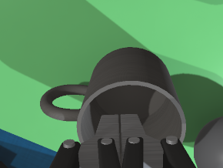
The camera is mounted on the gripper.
* **viewer distance to the mug at 123,98:** 26.5 centimeters
* **depth to point 47,28:** 24.5 centimeters
* **point 221,82 depth from viewpoint:** 25.6 centimeters
* **dist point 221,82 to the mug at 123,98:** 9.9 centimeters
* **line length point 0,31 to point 47,28:** 4.5 centimeters
* **straight-line distance point 38,90 to point 9,144:** 8.6 centimeters
* **point 0,31/point 9,144 closer to camera:** point 0,31
* **range to point 157,25:** 23.8 centimeters
